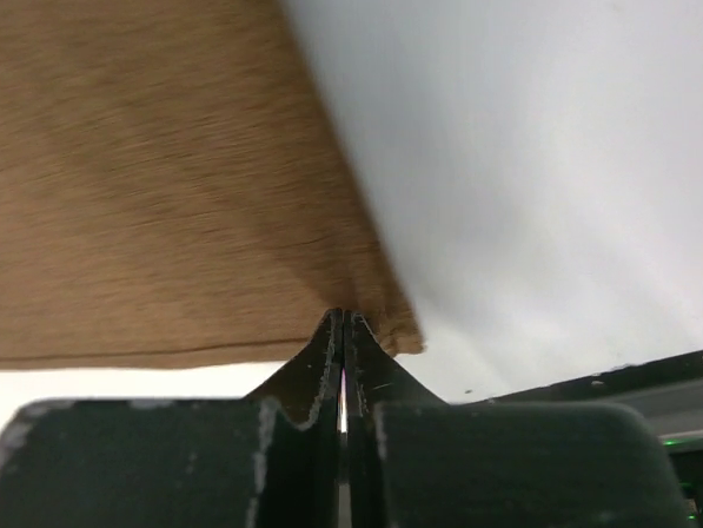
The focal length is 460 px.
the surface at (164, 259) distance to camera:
165 millimeters
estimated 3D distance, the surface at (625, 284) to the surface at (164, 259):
150 millimeters
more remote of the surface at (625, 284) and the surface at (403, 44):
The surface at (625, 284)
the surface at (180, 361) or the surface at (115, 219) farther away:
The surface at (180, 361)
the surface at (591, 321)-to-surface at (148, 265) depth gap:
29 millimeters
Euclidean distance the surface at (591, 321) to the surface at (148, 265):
153 millimeters
